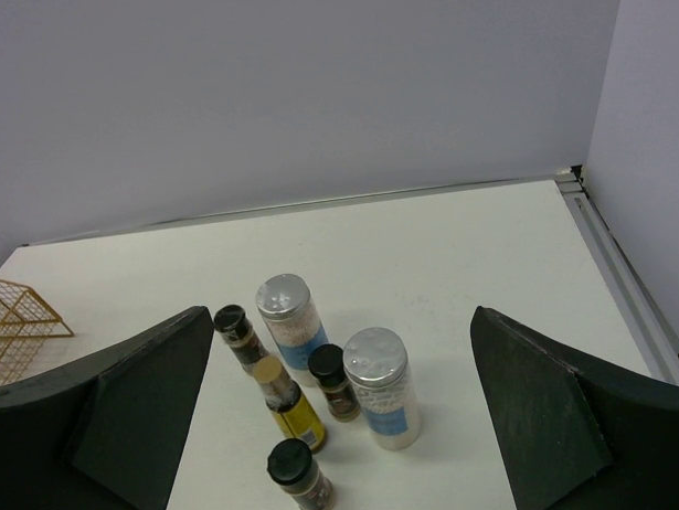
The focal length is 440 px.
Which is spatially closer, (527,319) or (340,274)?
(527,319)

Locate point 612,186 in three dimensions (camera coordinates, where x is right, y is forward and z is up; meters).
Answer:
(0.419, 0.662, 0.106)

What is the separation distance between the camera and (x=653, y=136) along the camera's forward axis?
0.541m

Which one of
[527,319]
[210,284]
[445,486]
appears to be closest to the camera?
[445,486]

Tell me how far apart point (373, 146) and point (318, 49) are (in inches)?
7.40

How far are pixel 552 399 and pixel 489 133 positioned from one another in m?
0.715

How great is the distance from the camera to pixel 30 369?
0.661m

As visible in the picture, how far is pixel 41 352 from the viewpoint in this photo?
689 millimetres

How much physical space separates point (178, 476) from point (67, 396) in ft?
1.645

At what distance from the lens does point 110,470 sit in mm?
88

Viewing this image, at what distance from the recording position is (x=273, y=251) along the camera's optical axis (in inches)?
29.50

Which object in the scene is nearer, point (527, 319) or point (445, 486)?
point (445, 486)

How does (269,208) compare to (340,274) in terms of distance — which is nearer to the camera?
(340,274)

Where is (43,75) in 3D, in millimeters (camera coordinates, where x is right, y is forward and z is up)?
(-480, 696, 291)

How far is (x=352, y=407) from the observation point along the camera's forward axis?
1.612ft

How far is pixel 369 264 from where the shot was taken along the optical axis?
680 mm

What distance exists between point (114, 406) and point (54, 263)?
94.0 cm

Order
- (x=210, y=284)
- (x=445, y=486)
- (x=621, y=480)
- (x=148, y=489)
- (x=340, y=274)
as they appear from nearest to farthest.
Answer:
1. (x=621, y=480)
2. (x=148, y=489)
3. (x=445, y=486)
4. (x=340, y=274)
5. (x=210, y=284)

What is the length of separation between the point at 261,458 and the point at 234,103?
1.767 feet

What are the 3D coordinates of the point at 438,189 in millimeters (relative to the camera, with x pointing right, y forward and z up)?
(184, 806, 122)

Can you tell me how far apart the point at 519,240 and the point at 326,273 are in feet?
0.975

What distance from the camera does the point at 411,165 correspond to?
0.785 metres

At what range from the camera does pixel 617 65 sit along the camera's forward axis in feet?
1.977
